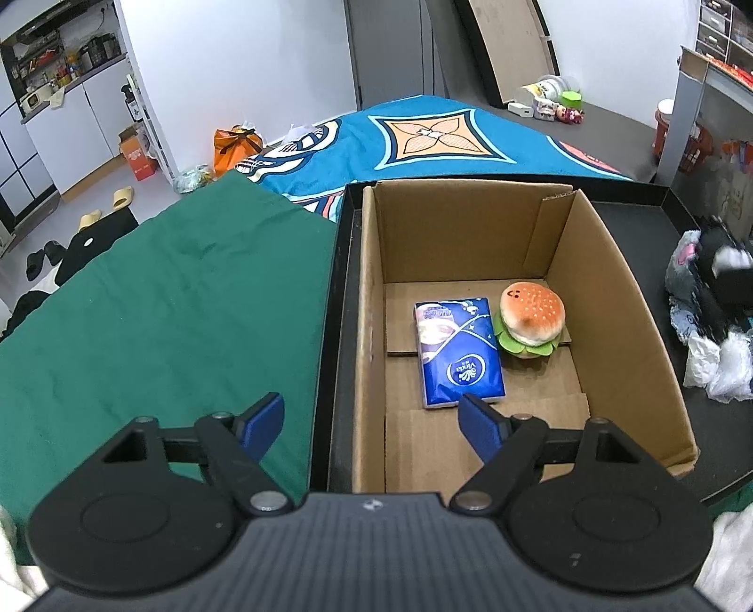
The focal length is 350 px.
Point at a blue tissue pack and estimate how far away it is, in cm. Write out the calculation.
Position in the image: (459, 349)
Edge pixels: (418, 356), (497, 346)
Span in pixels = √((497 - 418)² + (356 - 346)²) = 80 px
Physical span ≈ 5.2 cm
Distance from the camera = focal length · physical span / span in pixels = 350 · 5.2 / 80 = 22.8 cm
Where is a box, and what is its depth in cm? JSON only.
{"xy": [626, 301], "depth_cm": 16.0}
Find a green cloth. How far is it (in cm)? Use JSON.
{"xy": [165, 306], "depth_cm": 32.5}
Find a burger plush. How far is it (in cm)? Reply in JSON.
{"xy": [532, 313], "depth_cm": 20.9}
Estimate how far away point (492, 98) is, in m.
0.625
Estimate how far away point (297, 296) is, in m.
0.312
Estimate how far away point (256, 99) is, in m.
1.180
